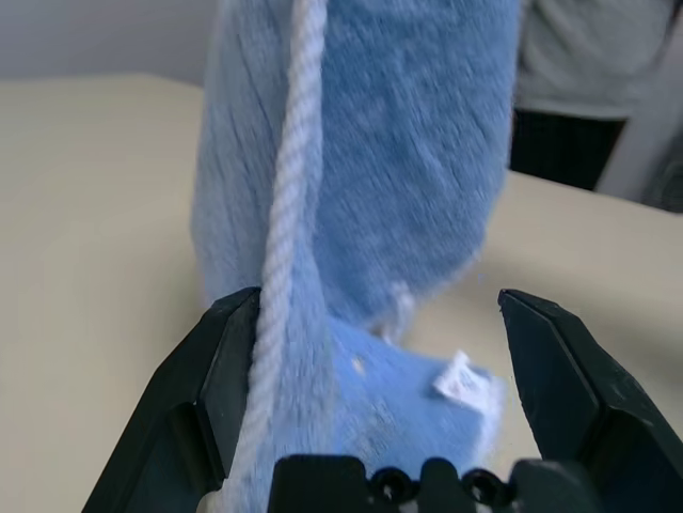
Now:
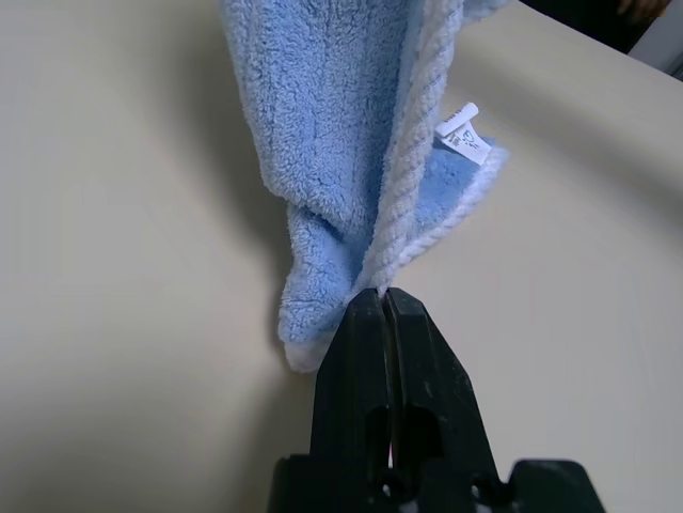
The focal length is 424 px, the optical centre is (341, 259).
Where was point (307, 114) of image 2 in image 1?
hidden
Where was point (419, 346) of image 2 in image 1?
on the gripper
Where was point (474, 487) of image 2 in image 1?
on the gripper
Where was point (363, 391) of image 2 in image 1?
on the gripper
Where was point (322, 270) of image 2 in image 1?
out of view
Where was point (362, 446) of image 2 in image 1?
on the gripper
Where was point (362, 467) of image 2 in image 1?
on the gripper
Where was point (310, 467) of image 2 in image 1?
on the gripper
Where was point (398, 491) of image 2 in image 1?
on the gripper
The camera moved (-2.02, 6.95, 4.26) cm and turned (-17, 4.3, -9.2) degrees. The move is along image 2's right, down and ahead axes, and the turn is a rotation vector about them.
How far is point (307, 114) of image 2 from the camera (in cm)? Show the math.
Match in image 1: hidden, so can't triangulate
Depth ≈ 13.2 cm
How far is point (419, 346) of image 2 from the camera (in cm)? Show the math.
Match in image 1: it moves with the camera, so can't triangulate
Depth ≈ 9.2 cm
